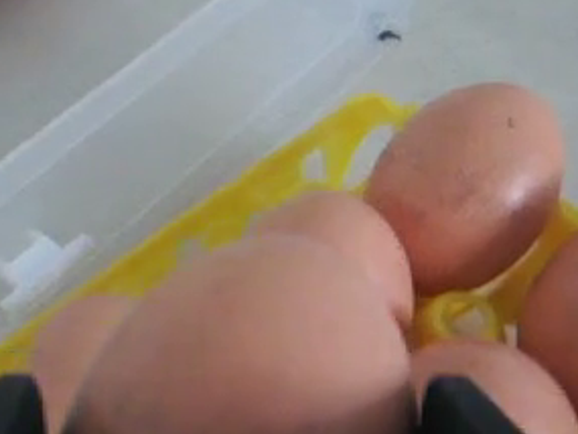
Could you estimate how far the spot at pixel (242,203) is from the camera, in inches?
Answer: It's roughly 10.7 in from the lens.
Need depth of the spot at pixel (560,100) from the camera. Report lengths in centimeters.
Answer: It's about 34.1 cm away.
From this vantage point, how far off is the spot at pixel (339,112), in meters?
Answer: 0.290 m from the camera.
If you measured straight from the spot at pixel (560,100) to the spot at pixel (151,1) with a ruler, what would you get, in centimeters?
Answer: About 15.1 cm apart.
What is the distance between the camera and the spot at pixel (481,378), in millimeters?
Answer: About 193 mm from the camera.
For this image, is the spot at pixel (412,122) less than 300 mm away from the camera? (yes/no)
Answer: Yes
